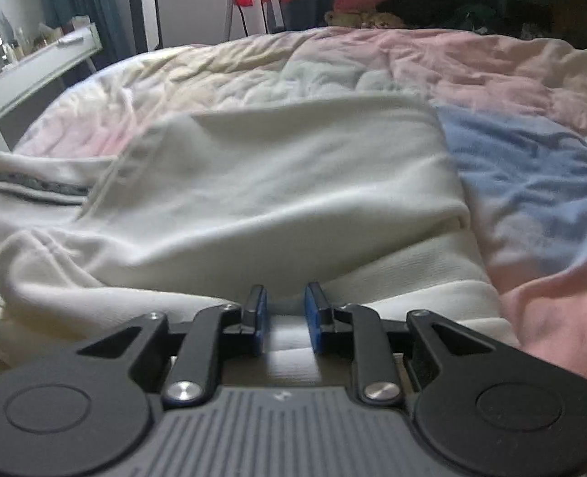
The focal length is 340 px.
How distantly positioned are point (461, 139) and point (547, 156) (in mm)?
98

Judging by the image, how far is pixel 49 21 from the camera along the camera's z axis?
1.391 metres

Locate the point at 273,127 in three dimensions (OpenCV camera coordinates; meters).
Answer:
(-0.013, -0.076, 0.224)

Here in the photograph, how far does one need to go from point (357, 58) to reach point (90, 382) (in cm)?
51.4

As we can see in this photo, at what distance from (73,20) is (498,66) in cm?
193.0

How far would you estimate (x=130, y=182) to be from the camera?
0.222m

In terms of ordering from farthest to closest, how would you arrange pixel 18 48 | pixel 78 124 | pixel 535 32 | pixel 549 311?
pixel 18 48 → pixel 535 32 → pixel 78 124 → pixel 549 311

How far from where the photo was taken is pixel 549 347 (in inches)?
5.71

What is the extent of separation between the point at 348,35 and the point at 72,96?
54.3 centimetres

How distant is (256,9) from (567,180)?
1085mm

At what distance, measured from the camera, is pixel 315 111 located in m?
0.223

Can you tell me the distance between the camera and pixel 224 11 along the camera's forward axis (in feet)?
4.667

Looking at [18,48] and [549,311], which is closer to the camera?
[549,311]

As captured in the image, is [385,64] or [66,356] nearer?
[66,356]

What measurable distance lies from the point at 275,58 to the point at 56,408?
1.825 feet

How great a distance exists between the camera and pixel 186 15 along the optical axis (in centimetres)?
146.8

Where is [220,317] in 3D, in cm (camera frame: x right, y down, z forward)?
(-2.1, 2.3, 9.3)

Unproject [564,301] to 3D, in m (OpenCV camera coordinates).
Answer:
(0.169, 0.042, 0.159)

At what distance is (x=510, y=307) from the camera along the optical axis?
168 mm

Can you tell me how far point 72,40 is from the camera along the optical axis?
3.930 ft

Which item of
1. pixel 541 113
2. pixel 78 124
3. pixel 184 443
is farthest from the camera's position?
pixel 78 124

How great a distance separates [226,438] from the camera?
4.8 cm

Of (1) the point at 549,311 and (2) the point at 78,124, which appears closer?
(1) the point at 549,311
